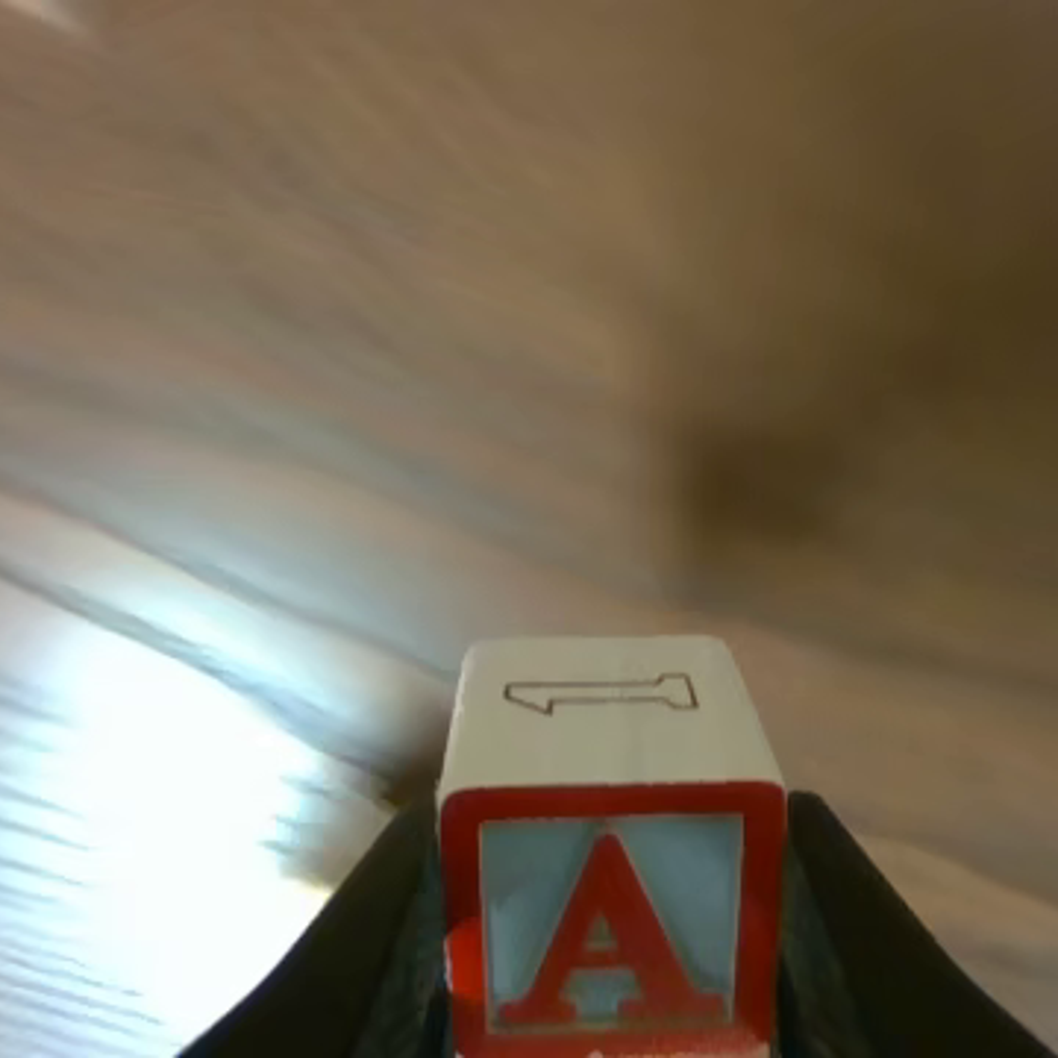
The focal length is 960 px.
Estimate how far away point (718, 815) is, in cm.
7.9
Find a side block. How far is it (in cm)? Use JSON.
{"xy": [609, 797], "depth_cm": 7.8}
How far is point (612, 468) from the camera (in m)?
0.156
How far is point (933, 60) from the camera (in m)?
0.146
